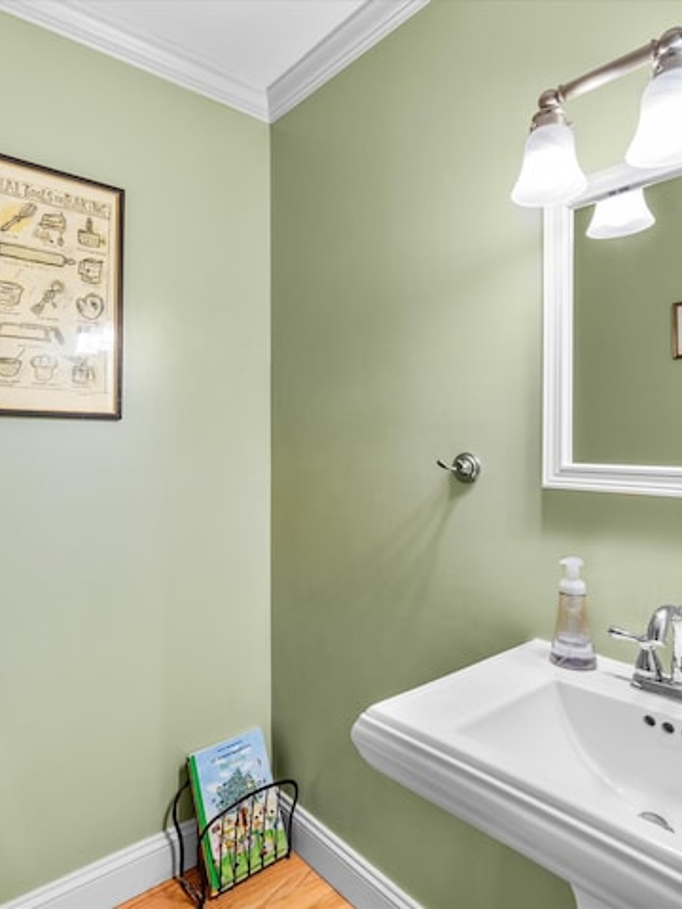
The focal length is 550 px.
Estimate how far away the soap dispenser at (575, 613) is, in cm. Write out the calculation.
Edges: (573, 556), (572, 669)
Real span ≈ 20.8 cm
Apparent span = √((573 - 572)² + (669 - 556)²) = 113 px
Depth = focal length · real span / apparent span = 550 · 20.8 / 113 = 101.2 cm
